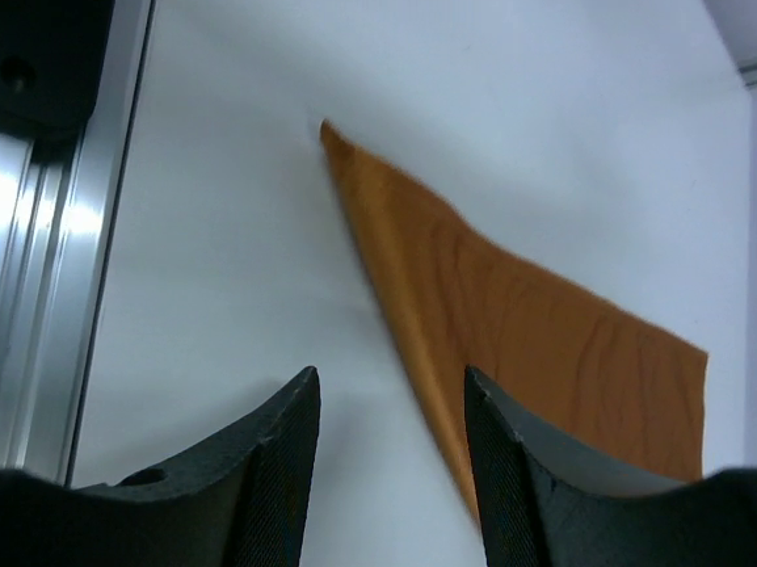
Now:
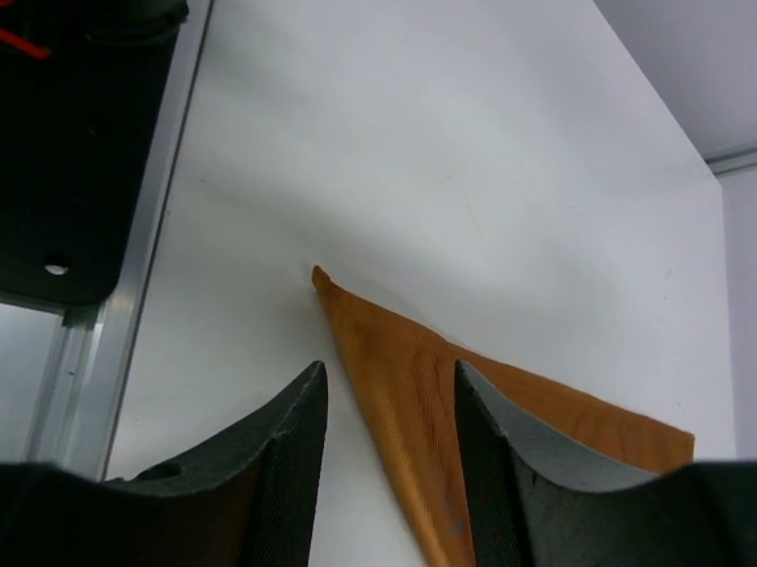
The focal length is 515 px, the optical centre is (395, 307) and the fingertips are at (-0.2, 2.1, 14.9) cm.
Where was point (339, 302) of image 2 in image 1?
[350, 162]
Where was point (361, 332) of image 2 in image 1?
[374, 198]
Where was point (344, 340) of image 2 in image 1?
[354, 207]
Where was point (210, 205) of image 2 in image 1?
[201, 36]
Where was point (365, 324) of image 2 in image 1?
[378, 190]
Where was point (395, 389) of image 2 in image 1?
[412, 265]
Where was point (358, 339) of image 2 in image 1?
[371, 206]
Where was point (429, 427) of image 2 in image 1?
[448, 312]
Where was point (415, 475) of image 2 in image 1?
[432, 360]
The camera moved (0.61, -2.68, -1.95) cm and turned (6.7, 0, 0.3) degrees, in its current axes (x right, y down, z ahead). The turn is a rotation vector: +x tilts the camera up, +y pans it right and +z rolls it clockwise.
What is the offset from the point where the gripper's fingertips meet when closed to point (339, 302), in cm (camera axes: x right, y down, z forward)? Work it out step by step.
In image 1: (350, 162)
Lens distortion: small
Corrected for the turn = (350, 162) rotated by (-6.7, 0, -0.3) degrees = (351, 225)
Parallax in y = 225 − 302 = -77 px
Pixels from centre = 225 − 307 = -82 px
Depth = (focal length × move down − pixels from centre × move ahead) / parallax = (515 × (-2.68) − (-82) × (-1.95)) / (-77) = (-1380.2 − 159.9) / (-77) = -1540.1 / (-77) = 20.0 cm
Right of the camera = (x − centre x) × depth / focal length = (339 − 395) × 20.0 / 515 = -2.2 cm
Down from the camera = (y − centre y) × depth / focal length = (302 − 307) × 20.0 / 515 = -0.2 cm
From the fingertips = (right, down, depth) − fingertips = (-2.2, -0.2, 20.0) − (-0.2, 2.1, 14.9) = (-2.0, -2.3, 5.1) cm
Between the fingers? no
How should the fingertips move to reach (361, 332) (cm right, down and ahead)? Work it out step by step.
In image 1: (374, 198)
Lens distortion: small
Corrected for the turn = (374, 198) rotated by (-6.7, 0, -0.3) degrees = (374, 260)
Parallax in y = 260 − 332 = -72 px
Pixels from centre = 260 − 307 = -47 px
Depth = (focal length × move down − pixels from centre × move ahead) / parallax = (515 × (-2.68) − (-47) × (-1.95)) / (-72) = (-1380.2 − 91.65) / (-72) = -1471.85 / (-72) = 20.4 cm
Right of the camera = (x − centre x) × depth / focal length = (361 − 395) × 20.4 / 515 = -1.3 cm
Down from the camera = (y − centre y) × depth / focal length = (332 − 307) × 20.4 / 515 = 1.0 cm
From the fingertips = (right, down, depth) − fingertips = (-1.3, 1.0, 20.4) − (-0.2, 2.1, 14.9) = (-1.1, -1.1, 5.5) cm
Between the fingers? no
